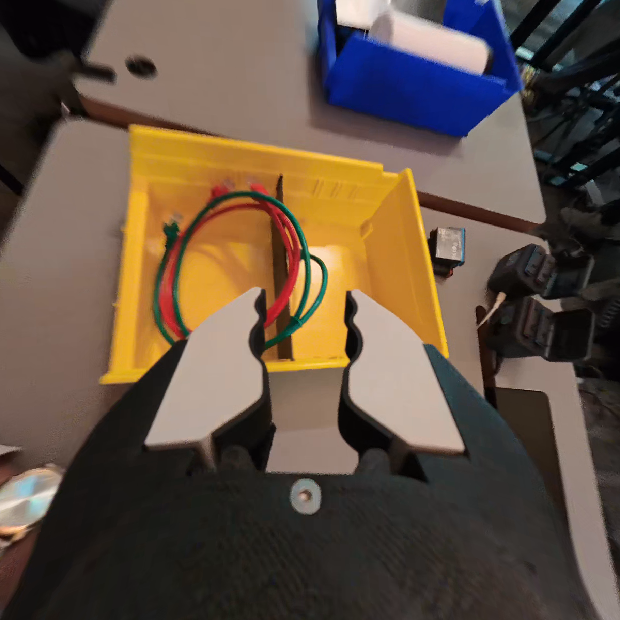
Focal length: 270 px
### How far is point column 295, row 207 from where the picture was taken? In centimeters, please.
about 34.2 centimeters

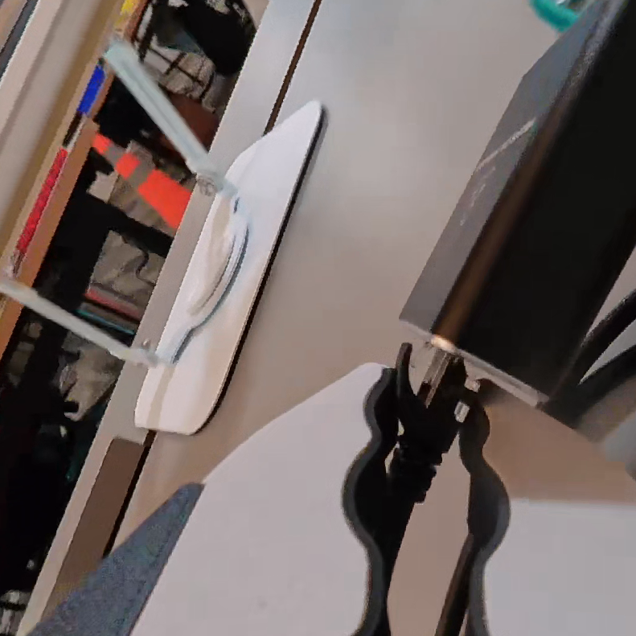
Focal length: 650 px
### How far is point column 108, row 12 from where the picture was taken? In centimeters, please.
about 37.7 centimeters

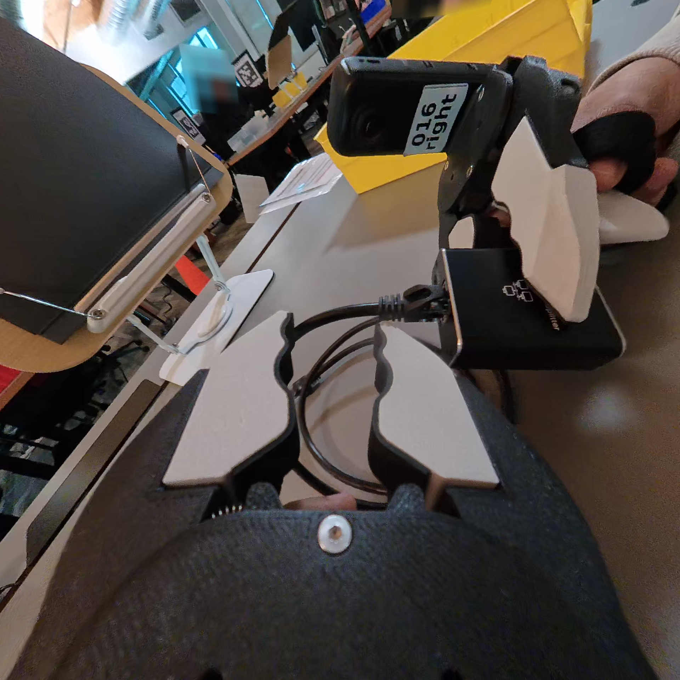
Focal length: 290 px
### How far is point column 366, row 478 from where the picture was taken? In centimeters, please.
about 18.7 centimeters

